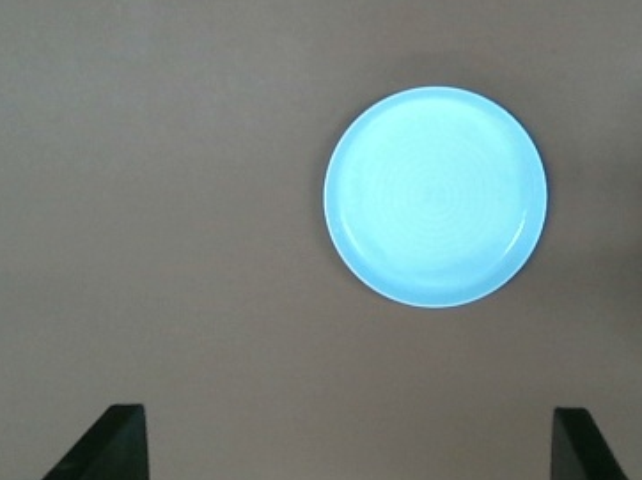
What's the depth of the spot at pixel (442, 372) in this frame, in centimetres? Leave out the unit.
61.2

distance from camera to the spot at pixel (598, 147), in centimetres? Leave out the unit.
56.0

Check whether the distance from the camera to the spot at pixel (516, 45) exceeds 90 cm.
No

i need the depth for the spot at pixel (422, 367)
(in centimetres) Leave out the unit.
61.3

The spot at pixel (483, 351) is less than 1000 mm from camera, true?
Yes

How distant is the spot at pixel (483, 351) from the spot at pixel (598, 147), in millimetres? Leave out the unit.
204

